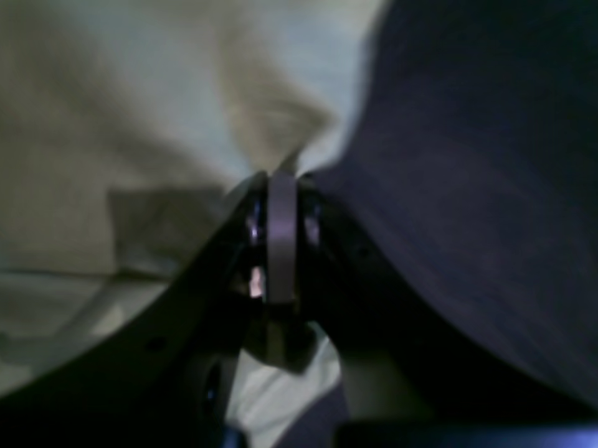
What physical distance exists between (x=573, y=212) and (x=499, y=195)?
5.7 cm

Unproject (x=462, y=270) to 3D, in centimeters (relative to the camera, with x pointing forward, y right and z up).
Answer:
(20.8, 9.8, -2.8)

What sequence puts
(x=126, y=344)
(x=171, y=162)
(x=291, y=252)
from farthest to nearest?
(x=171, y=162) → (x=291, y=252) → (x=126, y=344)

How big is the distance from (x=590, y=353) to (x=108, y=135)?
32.9 cm

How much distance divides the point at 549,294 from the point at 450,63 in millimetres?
161

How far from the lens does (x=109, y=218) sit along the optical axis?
5.80 inches

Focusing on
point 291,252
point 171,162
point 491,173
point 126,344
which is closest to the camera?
point 126,344

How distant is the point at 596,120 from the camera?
0.680 ft

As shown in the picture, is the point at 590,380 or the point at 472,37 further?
the point at 590,380

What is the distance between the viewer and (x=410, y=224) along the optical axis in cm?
19.3

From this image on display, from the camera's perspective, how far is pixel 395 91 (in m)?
0.17

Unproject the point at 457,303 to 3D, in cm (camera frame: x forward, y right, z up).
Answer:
(21.1, 9.7, -4.9)

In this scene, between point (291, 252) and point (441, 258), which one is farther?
point (441, 258)

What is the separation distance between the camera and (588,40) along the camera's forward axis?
7.67 inches

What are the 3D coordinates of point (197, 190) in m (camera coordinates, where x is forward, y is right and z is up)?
(0.146, -0.044, 0.015)

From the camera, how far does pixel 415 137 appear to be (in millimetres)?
182

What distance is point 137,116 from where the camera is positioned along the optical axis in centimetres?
13.8

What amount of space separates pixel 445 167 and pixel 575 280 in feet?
0.42

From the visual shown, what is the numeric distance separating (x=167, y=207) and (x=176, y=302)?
91mm

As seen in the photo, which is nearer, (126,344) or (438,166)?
(126,344)

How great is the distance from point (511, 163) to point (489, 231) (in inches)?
1.62

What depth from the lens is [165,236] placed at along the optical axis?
14.9 cm

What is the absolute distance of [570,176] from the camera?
211mm
